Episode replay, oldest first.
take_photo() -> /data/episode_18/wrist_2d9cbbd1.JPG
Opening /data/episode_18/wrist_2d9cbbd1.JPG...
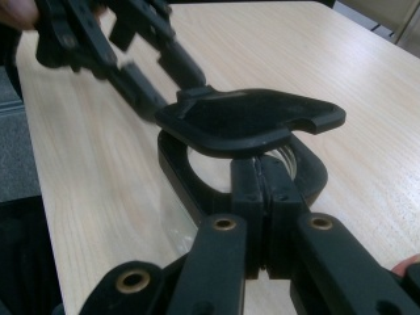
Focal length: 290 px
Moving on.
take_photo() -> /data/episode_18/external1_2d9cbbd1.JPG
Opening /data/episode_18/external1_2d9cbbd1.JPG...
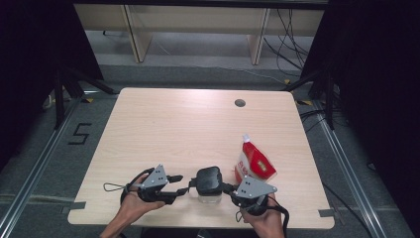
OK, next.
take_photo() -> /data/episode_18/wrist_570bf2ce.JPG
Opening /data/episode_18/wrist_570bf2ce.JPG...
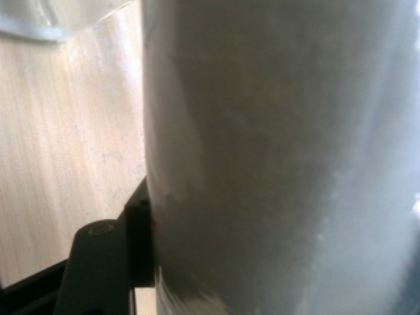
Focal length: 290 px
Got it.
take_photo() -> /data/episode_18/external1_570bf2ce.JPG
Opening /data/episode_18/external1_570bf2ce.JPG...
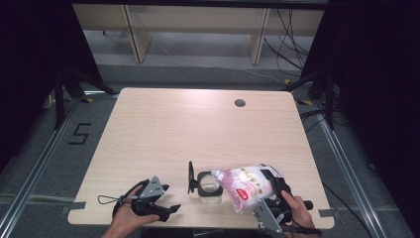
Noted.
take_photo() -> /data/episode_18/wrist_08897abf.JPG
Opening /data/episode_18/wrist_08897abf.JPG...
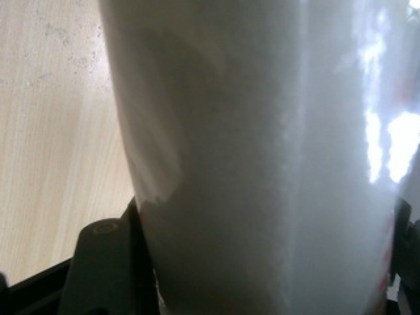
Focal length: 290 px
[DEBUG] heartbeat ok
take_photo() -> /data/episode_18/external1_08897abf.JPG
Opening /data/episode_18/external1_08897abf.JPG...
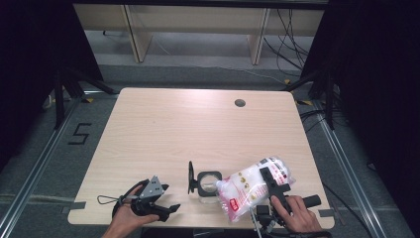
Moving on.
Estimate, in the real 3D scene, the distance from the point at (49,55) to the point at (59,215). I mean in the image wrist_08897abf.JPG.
Best guess: 12.1 cm.

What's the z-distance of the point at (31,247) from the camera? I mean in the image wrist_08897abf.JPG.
Maybe 21.0 cm.

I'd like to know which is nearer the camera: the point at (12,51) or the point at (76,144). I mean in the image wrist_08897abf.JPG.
The point at (12,51), it seems.

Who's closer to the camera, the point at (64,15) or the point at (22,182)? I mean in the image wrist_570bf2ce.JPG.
Looks like the point at (22,182).

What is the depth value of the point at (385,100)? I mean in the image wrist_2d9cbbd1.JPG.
The camera is 36.1 cm from the point at (385,100).

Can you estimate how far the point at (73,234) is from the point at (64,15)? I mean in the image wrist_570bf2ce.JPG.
About 14.7 cm, straight-line.

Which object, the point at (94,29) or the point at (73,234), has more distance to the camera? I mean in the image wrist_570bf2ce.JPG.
The point at (94,29) is the farther one.

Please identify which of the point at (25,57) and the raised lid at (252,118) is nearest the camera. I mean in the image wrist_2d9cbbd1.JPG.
The raised lid at (252,118), by the look of it.

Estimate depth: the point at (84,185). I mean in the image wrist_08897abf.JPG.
The camera is 25.3 cm from the point at (84,185).

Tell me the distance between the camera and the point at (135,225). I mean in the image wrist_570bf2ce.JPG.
About 7.6 cm.

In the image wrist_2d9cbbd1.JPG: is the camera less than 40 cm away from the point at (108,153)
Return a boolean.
True

